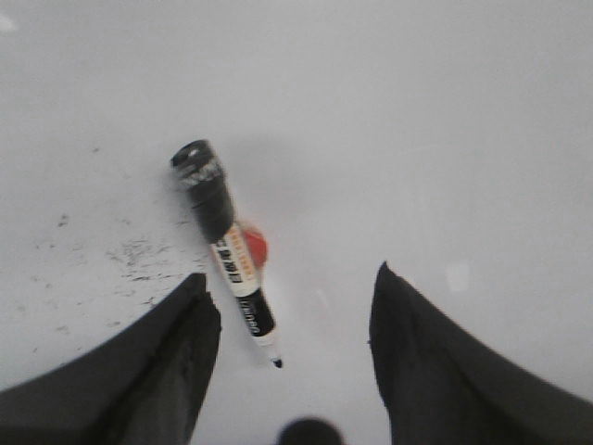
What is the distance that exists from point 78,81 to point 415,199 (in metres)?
0.177

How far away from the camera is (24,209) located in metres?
0.227

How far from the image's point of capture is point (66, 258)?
240mm

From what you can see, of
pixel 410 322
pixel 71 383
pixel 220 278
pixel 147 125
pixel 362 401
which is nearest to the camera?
pixel 71 383

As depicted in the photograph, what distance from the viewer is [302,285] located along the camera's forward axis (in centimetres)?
26.5

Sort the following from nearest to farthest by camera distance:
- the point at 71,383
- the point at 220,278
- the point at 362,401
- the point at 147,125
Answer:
the point at 71,383 < the point at 147,125 < the point at 220,278 < the point at 362,401

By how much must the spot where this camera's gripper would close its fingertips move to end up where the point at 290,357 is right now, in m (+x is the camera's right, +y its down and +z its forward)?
(-0.004, 0.062, 0.168)

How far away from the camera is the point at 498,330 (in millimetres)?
296

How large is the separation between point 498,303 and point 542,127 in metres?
0.112

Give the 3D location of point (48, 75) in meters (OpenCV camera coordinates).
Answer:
(-0.109, -0.056, 0.203)

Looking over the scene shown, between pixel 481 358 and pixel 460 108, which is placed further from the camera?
pixel 460 108

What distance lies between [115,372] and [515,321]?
285mm

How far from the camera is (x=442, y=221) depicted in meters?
0.259

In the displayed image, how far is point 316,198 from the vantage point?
244 millimetres

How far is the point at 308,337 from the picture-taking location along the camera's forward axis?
0.920 feet

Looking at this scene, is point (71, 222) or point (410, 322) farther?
point (71, 222)

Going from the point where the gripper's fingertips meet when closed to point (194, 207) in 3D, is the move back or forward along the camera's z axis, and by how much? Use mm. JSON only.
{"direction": "forward", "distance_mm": 94}

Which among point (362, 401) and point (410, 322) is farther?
point (362, 401)

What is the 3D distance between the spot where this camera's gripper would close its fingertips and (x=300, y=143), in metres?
0.130

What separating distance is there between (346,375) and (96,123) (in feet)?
0.689

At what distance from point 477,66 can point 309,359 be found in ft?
0.635

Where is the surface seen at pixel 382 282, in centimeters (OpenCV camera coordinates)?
(2.1, 1.9, 11.1)

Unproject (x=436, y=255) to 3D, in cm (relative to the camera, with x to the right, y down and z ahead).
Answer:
(8.2, 3.0, 26.8)

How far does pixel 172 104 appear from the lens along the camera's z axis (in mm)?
214

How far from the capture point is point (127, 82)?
208mm

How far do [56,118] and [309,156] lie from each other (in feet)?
0.391

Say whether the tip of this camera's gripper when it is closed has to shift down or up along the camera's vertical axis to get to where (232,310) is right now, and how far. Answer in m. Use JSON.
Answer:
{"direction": "down", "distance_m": 0.029}
